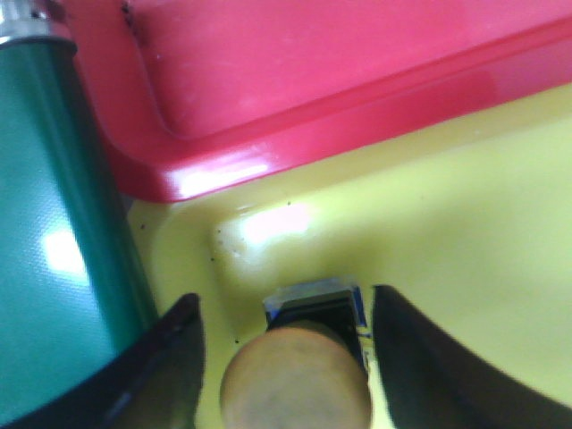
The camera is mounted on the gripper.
[request] Tell me the distance between the camera and the yellow button seen at column 300, row 383.
[reply] The yellow button seen at column 300, row 383 sits about 0.109m away.
[request] What distance separates the point at column 508, row 117 from the camera?
[reply] It's roughly 0.171m from the lens.
[request] For this photo, is the point at column 555, row 272 or the point at column 121, row 121 closer to the camera?
[reply] Going with the point at column 121, row 121.
[request] Along the viewing direction, how far away is the yellow tray seen at column 464, row 232?
[reply] It's 0.178m away.
[request] depth of the point at column 324, row 79
[reply] It's about 0.179m away.
[request] Work out how far the point at column 466, row 90 is from the camera's viewpoint.
[reply] Around 0.143m.
